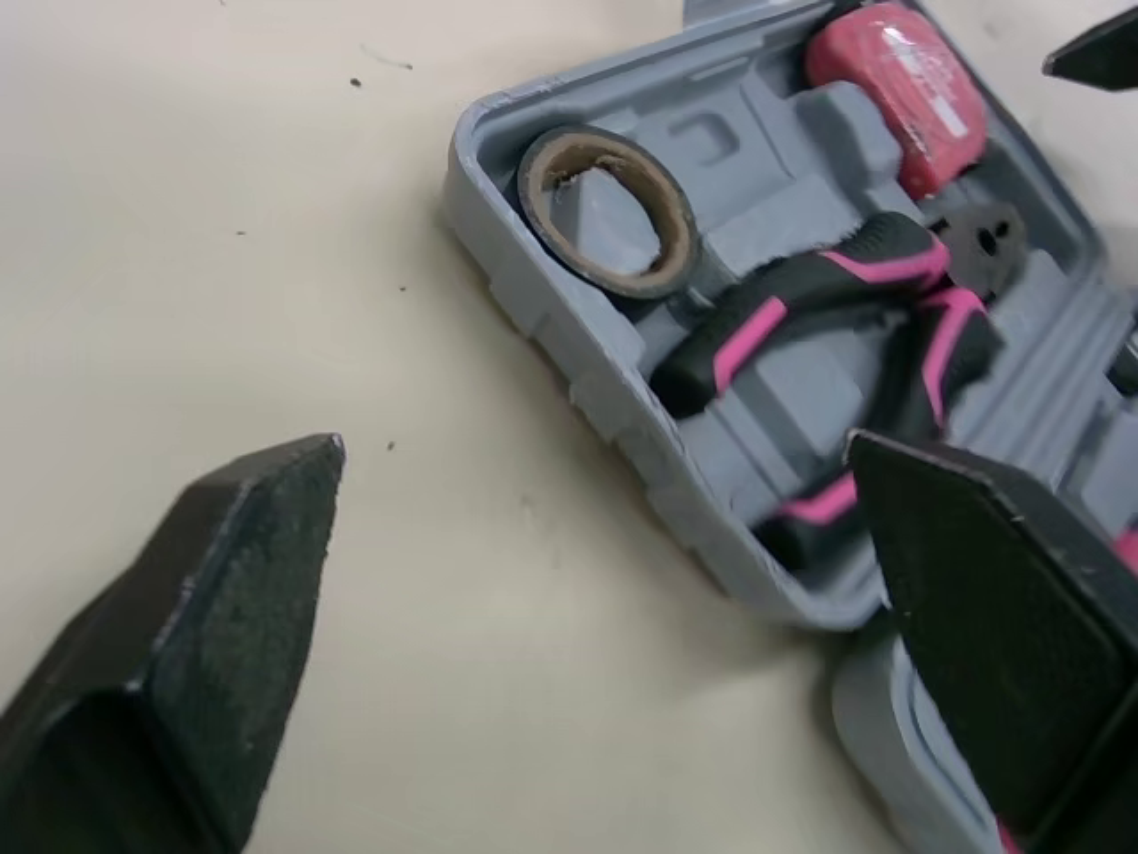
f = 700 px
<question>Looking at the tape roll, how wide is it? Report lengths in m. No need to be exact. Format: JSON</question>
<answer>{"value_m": 0.04}</answer>
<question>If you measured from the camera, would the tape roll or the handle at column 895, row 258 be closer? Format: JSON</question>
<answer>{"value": "tape roll"}</answer>
